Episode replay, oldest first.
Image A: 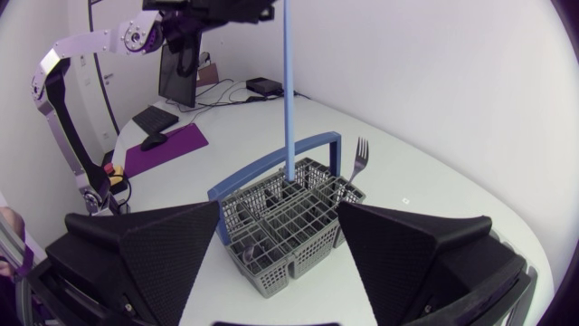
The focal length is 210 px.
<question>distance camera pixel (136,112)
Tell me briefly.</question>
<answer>Close to 84.3 in.</answer>
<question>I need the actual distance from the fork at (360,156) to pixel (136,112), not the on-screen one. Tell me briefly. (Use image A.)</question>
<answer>Best guess: 108.1 in.</answer>
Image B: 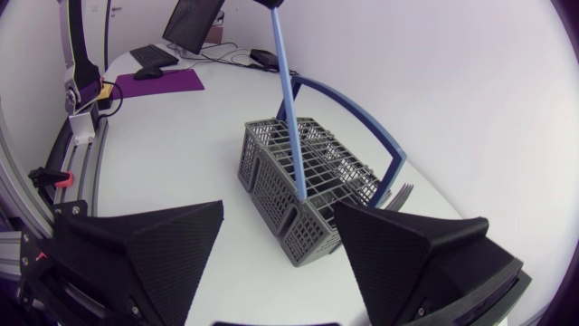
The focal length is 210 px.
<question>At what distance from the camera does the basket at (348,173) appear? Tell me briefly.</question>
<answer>The camera is 11.9 in from the basket at (348,173).</answer>
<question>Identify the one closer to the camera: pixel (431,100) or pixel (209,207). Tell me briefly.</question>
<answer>Pixel (209,207), by the look of it.</answer>
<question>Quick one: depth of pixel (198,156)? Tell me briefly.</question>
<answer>About 16.1 in from the camera.</answer>
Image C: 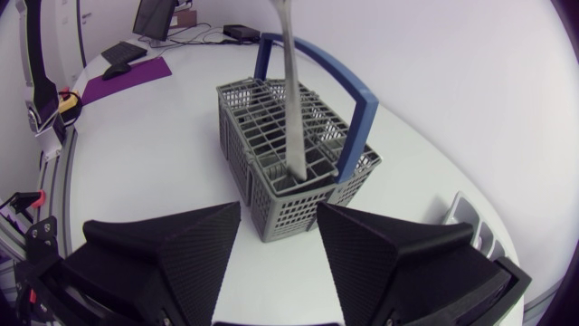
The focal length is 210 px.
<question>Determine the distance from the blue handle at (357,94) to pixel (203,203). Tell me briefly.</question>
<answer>Straight line: 9.9 in.</answer>
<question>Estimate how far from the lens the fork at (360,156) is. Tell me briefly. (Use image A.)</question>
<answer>12.8 in, roughly.</answer>
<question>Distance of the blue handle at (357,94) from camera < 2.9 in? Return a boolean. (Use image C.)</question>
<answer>False</answer>
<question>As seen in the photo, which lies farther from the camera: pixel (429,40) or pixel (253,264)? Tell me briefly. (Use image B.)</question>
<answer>Pixel (429,40), by depth.</answer>
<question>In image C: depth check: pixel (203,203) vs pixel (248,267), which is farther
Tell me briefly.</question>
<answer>Pixel (203,203) is the more distant one.</answer>
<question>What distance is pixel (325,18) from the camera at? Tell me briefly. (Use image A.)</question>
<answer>Maybe 28.3 in.</answer>
